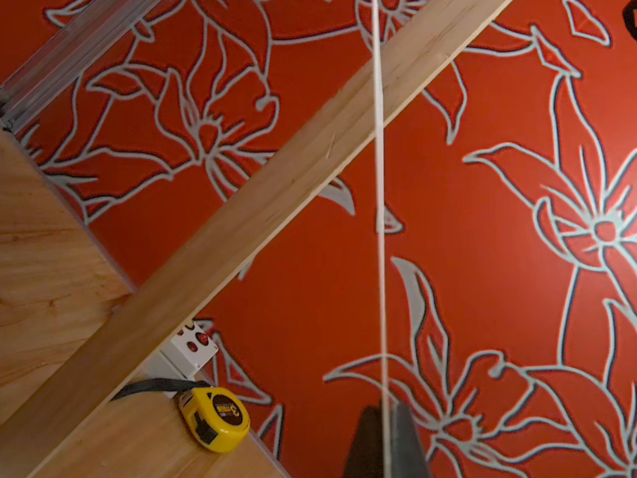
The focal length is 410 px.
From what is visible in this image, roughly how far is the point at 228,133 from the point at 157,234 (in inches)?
6.08

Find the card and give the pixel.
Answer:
(380,219)

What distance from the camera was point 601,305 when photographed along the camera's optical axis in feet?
1.567

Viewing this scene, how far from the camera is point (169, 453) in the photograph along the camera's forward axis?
0.371m

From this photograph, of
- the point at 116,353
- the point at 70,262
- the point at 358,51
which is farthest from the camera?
the point at 358,51

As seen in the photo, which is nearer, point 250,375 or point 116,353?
point 116,353

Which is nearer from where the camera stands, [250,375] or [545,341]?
[545,341]

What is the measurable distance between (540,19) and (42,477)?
2.102ft

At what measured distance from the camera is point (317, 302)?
1.790ft

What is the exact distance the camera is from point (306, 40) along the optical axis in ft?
1.780

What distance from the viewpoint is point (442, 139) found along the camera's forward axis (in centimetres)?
51.1

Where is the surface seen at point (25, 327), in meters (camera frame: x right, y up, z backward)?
(-0.212, -0.058, -0.354)

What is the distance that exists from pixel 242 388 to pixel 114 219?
26.5 cm

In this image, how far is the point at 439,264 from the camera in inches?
20.28

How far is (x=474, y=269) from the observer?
1.663 ft

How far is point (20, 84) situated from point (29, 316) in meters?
0.358

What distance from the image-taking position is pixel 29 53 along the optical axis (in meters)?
0.562

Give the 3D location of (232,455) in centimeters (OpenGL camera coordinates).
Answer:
(-7.4, -18.6, -42.3)
